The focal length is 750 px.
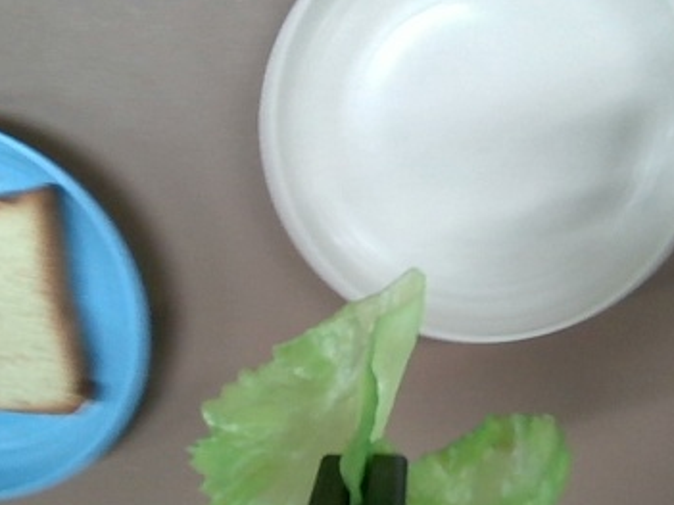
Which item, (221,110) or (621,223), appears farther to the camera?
(221,110)

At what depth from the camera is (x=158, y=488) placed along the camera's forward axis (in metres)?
0.425

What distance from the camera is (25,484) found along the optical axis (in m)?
0.392

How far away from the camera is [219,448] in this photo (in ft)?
0.635

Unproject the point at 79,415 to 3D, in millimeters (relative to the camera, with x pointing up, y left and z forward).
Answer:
(-83, 130, 394)

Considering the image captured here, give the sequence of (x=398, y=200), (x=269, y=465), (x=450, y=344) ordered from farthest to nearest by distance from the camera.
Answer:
(x=450, y=344) > (x=398, y=200) > (x=269, y=465)

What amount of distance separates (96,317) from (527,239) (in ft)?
0.707

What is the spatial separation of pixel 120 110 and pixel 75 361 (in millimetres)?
124

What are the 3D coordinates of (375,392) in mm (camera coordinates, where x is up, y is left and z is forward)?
(-34, -9, 180)

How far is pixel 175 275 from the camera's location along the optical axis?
386mm

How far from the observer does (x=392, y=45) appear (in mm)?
333

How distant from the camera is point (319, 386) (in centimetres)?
19.5

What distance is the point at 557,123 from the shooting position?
336 millimetres

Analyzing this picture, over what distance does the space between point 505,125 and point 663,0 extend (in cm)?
8.6

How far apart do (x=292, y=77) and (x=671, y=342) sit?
9.13 inches

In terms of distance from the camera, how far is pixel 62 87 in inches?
14.37

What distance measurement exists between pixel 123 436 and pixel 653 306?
28.9 centimetres

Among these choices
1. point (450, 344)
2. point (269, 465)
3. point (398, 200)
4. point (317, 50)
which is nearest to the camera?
point (269, 465)

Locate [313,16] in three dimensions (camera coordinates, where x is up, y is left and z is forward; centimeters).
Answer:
(10.3, 1.0, 32.2)

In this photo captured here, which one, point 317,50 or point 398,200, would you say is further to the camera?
point 398,200

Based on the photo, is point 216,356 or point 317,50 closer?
point 317,50

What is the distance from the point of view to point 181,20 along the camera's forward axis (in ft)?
1.147

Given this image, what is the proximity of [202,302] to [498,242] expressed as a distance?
15.3 cm
